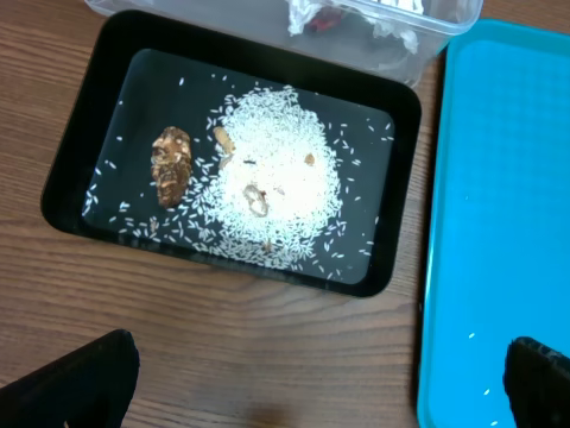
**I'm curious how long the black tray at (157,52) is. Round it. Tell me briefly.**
Somewhere around 0.27 m.

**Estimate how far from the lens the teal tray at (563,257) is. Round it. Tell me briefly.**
Depth: 0.37 m.

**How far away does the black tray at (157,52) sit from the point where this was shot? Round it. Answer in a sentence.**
I'd say 0.34 m.

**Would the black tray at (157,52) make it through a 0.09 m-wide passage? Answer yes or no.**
no

